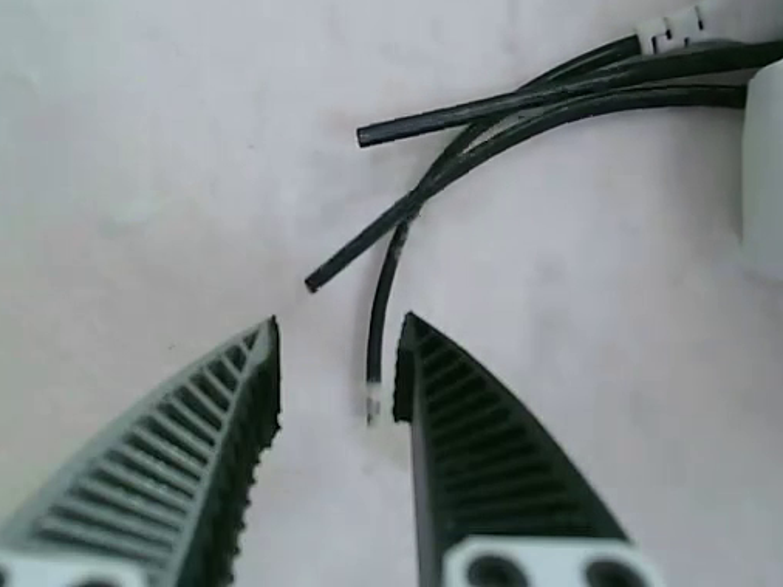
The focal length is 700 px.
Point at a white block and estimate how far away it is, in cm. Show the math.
Position in the image: (779, 169)
Endpoints: (778, 62), (778, 279)
Size in the image = 279 − 62 = 217 px
Physical size ≈ 4.7 cm
Distance from the camera = focal length × physical size ÷ size in the image = 700 × 4.7 ÷ 217 = 15.2 cm
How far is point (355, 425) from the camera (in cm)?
17.0
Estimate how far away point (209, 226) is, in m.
0.184
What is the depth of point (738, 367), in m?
0.160
